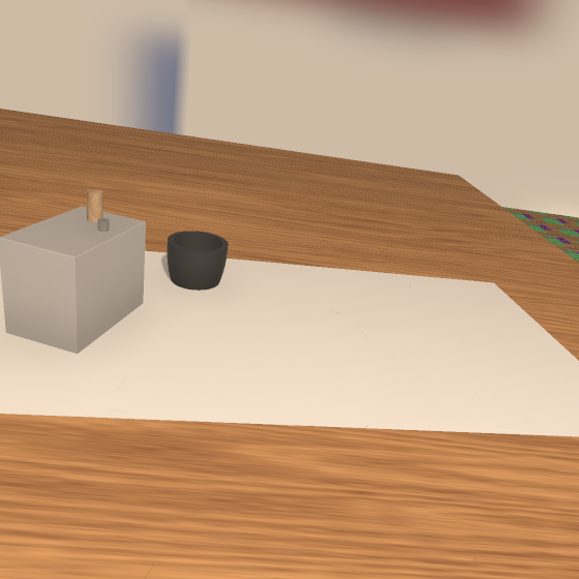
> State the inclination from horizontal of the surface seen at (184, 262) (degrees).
Approx. 87°.
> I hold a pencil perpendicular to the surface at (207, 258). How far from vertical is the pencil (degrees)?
Approx. 89°.
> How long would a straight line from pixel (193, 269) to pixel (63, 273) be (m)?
Approx. 0.126 metres.
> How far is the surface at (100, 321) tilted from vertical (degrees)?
Approx. 0°.
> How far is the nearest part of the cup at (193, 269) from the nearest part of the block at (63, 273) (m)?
Approx. 0.038 metres.
